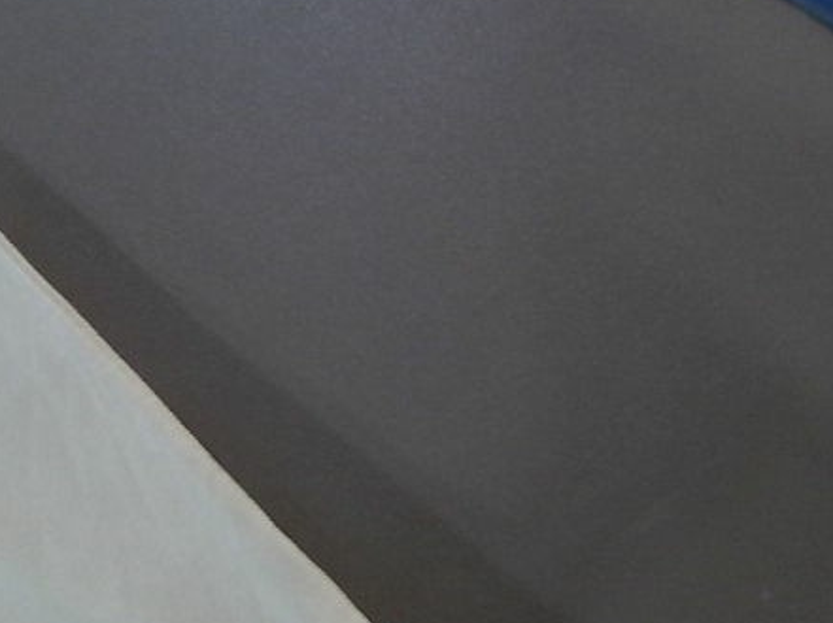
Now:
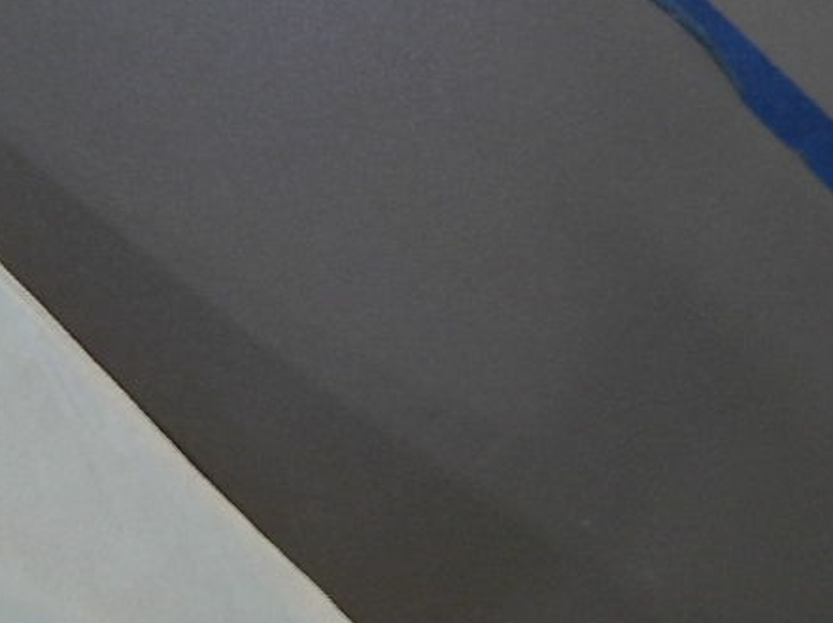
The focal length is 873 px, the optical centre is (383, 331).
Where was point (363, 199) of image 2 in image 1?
[501, 237]
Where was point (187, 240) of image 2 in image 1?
[309, 284]
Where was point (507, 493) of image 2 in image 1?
[671, 560]
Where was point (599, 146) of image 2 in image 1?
[765, 177]
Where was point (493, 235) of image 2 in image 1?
[648, 274]
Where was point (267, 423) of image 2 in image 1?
[398, 480]
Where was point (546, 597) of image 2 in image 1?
out of view
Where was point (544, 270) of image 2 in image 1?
[707, 313]
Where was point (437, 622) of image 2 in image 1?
out of view
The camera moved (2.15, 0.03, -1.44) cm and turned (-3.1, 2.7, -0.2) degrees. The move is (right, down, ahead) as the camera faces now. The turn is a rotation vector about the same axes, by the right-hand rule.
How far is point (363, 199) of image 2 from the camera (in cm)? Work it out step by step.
Same point in image 1: (501, 237)
Lens distortion: small
Corrected for the turn = (501, 237) rotated by (3.1, -2.7, 0.2) degrees = (460, 190)
Parallax in x = 460 - 363 = 97 px
Pixels from centre = 460 - 383 = 77 px
Depth = (focal length * move right - pixels from centre * move ahead) / parallax = (873 * 2.15 - 77 * (-1.44)) / 97 = (1876.95 - (-110.88)) / 97 = 1987.83 / 97 = 20.5 cm
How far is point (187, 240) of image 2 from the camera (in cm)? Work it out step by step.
Same point in image 1: (309, 284)
Lens distortion: small
Corrected for the turn = (309, 284) rotated by (3.1, -2.7, 0.2) degrees = (267, 236)
Parallax in x = 267 - 187 = 80 px
Pixels from centre = 267 - 383 = -116 px
Depth = (focal length * move right - pixels from centre * move ahead) / parallax = (873 * 2.15 - (-116) * (-1.44)) / 80 = (1876.95 - 167.04) / 80 = 1709.91 / 80 = 21.4 cm
